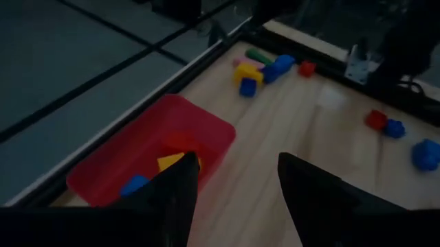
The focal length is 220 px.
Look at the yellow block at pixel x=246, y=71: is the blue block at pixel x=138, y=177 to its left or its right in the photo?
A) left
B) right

A

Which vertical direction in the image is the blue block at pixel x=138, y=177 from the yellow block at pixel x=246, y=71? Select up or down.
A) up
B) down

B

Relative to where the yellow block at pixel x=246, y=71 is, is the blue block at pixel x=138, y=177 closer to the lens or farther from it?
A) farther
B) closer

B

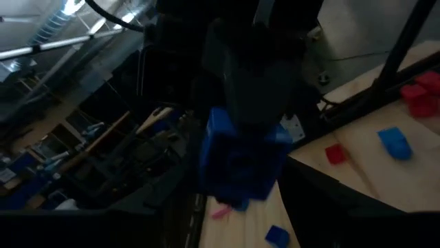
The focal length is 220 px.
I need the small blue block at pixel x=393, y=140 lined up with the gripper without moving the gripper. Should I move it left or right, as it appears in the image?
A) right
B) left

B

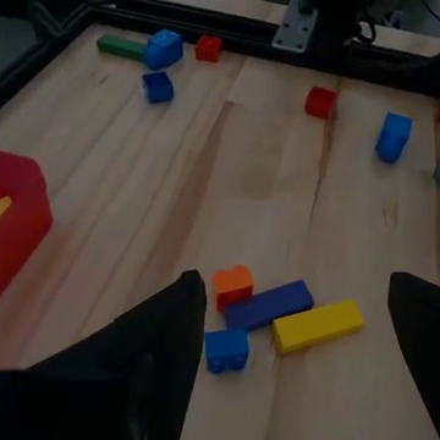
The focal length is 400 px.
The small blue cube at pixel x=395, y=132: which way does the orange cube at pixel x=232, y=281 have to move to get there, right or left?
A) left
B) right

B

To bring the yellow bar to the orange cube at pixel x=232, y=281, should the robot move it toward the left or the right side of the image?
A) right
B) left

B

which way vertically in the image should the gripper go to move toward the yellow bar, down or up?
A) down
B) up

A

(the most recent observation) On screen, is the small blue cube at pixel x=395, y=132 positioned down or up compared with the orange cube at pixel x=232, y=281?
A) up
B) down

A

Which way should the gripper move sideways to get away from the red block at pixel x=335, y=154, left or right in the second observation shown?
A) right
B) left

B

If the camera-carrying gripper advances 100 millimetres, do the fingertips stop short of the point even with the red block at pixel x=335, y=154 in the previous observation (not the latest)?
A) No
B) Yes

B

